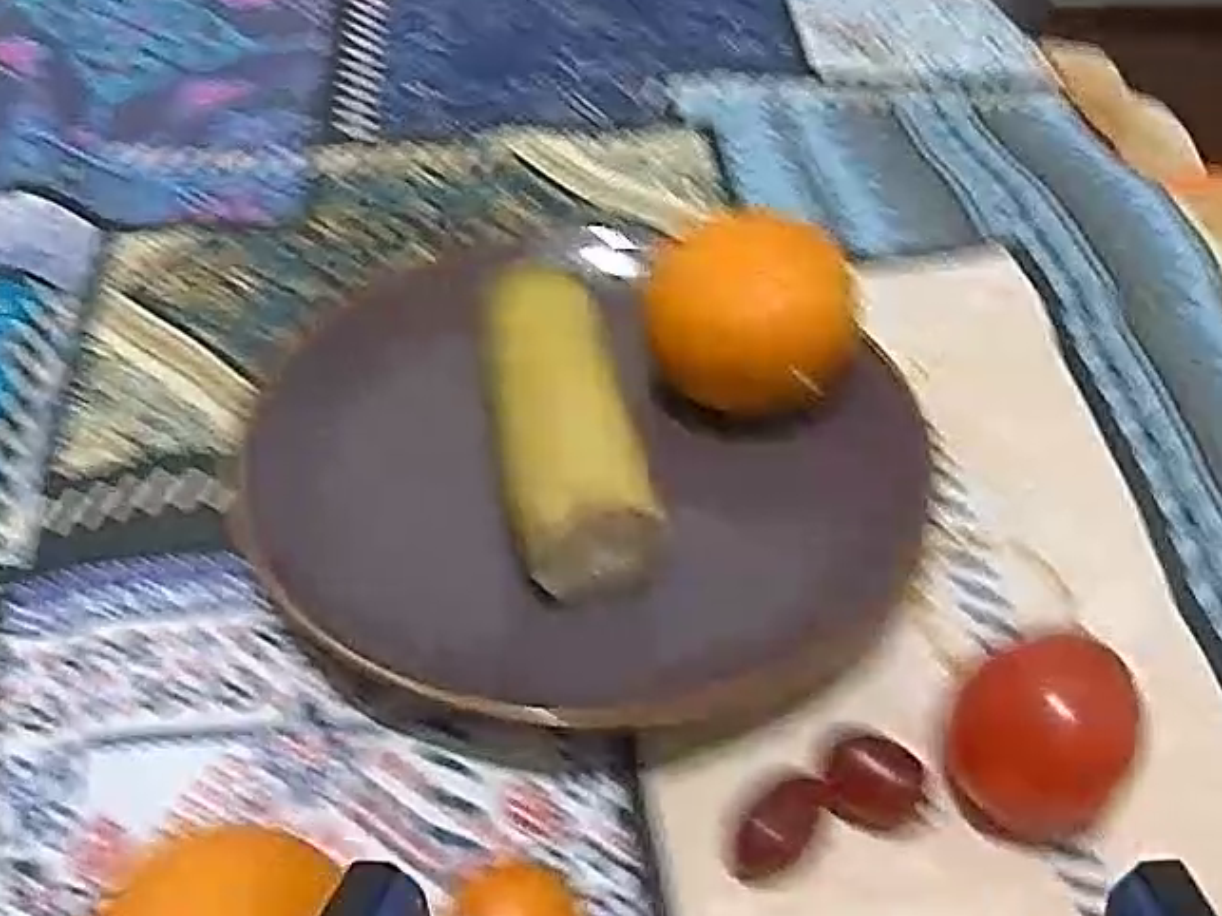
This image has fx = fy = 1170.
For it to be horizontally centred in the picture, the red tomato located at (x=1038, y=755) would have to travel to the left.
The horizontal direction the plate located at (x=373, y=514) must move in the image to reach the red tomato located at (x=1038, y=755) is right.
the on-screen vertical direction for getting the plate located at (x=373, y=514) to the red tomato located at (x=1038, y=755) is down
